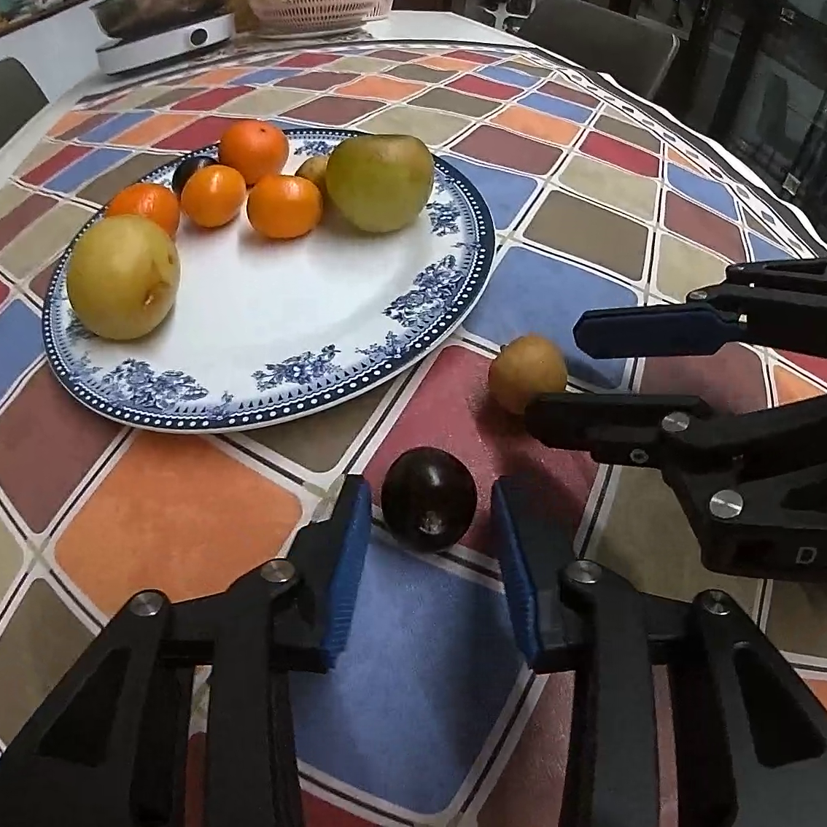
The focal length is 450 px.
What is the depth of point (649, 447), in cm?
9.8
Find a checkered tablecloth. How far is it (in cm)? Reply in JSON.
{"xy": [181, 521], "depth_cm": 11.6}
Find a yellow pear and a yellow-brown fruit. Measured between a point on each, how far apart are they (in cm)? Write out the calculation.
Yellow pear: at (124, 277), depth ≈ 12.7 cm
Yellow-brown fruit: at (527, 373), depth ≈ 13.4 cm
Offset across the image ≈ 14.0 cm
Depth offset = 13.4 - 12.7 = 0.7 cm
Distance = √(offset across the image² + depth offset²) = √(14.0² + 0.7²) = 14.0 cm
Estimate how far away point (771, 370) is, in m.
0.177
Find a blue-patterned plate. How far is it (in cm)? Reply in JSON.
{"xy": [261, 346], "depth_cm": 15.3}
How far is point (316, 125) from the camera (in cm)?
29.1
